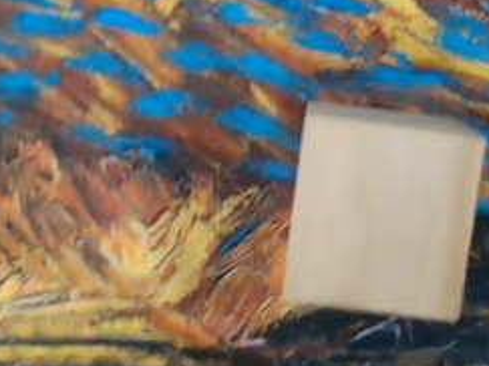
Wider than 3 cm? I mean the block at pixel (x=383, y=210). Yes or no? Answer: yes
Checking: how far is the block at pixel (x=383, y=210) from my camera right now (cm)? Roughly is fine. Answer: I'd estimate 30 cm.
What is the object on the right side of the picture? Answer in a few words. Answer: A pale wooden block
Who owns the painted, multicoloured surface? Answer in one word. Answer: Unknown
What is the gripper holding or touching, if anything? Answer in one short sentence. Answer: No gripper is visible in the picture, so I can't see it holding or touching anything.
